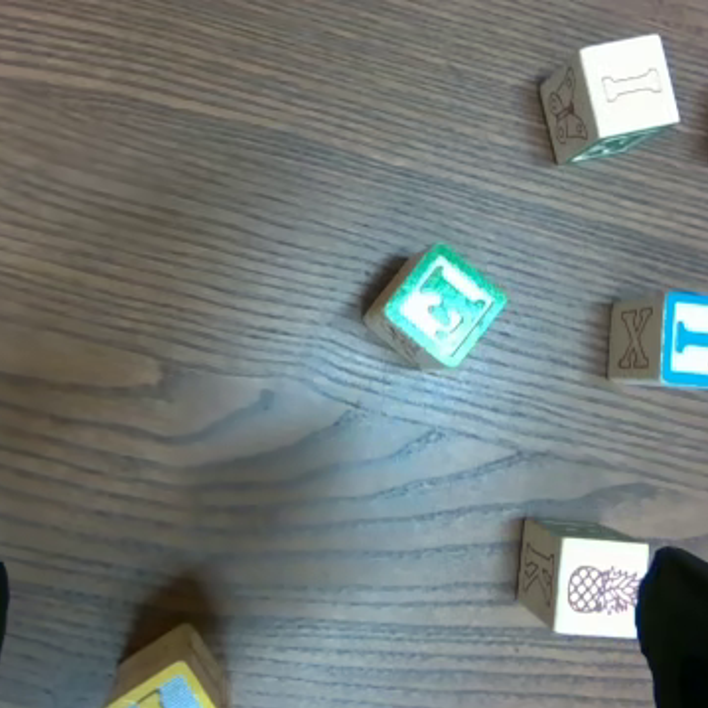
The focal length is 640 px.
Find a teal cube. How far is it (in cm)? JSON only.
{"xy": [434, 306], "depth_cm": 20.1}
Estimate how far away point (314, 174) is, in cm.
23.1
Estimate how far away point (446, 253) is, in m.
0.20
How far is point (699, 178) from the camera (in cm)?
24.7
